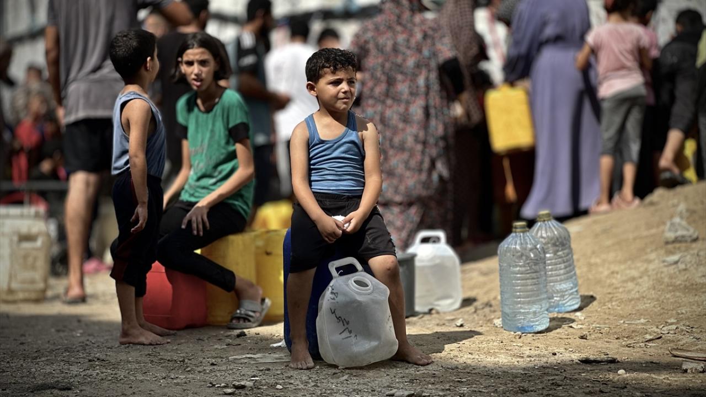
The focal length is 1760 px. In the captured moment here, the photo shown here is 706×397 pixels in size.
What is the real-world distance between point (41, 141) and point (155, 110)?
42.5 ft

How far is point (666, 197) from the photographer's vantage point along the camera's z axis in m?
13.3

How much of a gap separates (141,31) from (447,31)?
6.45m

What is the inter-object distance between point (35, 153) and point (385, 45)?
320 inches

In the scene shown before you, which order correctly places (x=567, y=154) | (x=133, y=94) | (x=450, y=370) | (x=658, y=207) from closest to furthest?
(x=450, y=370) < (x=133, y=94) < (x=658, y=207) < (x=567, y=154)

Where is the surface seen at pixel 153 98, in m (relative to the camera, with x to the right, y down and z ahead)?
(-1.68, -0.84, 14.85)

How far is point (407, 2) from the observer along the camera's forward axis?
587 inches

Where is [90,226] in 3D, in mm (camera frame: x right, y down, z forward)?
(-1908, 202, 12773)

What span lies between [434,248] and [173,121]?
351 cm

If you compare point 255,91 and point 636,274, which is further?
point 255,91

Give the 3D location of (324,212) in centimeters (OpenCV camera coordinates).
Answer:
(-13, 6, 778)

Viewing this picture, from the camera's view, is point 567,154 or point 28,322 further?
point 567,154

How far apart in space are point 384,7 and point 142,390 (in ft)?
27.8

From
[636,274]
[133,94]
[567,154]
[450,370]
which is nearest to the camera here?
[450,370]

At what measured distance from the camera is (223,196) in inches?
392

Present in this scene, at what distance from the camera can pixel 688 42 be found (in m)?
14.5

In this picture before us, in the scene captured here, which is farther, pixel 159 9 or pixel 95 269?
pixel 95 269

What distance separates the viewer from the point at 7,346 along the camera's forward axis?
9.16 meters

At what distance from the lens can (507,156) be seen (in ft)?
55.5

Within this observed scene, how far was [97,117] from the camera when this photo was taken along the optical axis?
1226cm

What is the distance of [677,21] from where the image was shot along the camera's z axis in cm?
1500

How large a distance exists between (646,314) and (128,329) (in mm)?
2768

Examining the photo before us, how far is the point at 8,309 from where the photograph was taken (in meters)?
12.6
